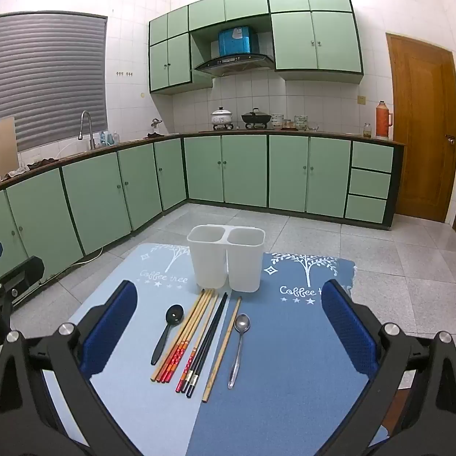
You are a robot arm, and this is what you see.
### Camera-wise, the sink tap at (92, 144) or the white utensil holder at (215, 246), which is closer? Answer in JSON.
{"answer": "white utensil holder"}

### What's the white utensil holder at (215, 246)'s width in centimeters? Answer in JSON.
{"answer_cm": 14.1}

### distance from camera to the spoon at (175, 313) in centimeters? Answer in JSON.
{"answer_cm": 39.1}

